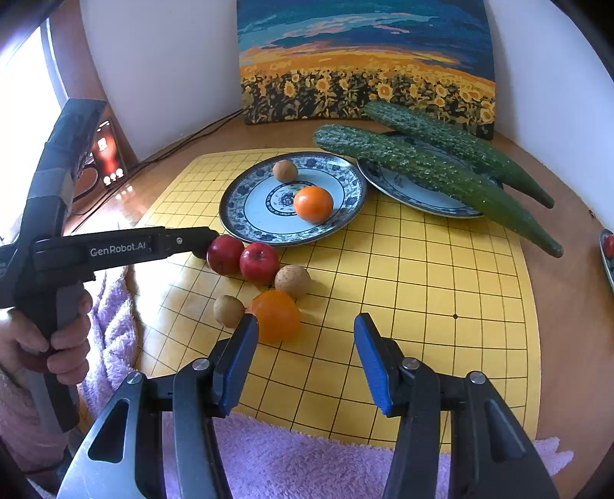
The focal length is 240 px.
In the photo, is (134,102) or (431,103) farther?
(134,102)

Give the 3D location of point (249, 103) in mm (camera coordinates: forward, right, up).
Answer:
(384, -114, 304)

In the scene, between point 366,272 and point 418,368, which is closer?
point 418,368

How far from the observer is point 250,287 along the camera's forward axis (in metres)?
0.18

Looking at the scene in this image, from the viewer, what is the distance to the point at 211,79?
1.266 feet

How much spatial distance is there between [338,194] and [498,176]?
0.18 meters

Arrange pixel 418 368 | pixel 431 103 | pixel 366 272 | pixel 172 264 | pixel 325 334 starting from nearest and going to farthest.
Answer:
pixel 418 368, pixel 325 334, pixel 366 272, pixel 172 264, pixel 431 103

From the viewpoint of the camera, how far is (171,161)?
0.38m

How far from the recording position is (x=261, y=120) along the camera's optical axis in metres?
0.40

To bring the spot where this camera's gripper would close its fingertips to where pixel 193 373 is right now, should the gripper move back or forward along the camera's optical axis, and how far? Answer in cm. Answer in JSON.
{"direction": "back", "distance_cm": 6.2}

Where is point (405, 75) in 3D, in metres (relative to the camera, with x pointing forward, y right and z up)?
(0.287, 0.167, 0.311)

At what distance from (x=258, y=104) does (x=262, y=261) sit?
0.38 m

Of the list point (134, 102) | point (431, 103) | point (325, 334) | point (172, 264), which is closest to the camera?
point (325, 334)

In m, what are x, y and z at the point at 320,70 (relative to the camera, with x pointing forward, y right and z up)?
(0.320, 0.022, 0.331)

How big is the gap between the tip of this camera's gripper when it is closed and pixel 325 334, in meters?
0.03

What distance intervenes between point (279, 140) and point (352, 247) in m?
0.25

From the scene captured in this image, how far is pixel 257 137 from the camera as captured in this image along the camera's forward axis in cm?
36.5

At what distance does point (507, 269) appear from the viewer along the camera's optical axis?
153 mm

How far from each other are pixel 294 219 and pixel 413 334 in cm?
13.8

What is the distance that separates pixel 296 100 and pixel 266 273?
0.36 m

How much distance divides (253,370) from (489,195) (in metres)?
0.22

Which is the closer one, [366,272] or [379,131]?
[366,272]

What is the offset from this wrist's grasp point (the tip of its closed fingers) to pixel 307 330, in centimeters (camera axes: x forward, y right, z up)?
(2.5, -0.1, -1.2)

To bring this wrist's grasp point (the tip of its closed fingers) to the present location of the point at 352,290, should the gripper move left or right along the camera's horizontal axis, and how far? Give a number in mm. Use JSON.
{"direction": "right", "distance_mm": 32}

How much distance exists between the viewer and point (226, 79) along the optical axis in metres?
0.40

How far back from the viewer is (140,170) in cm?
40.2

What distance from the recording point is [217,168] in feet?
1.01
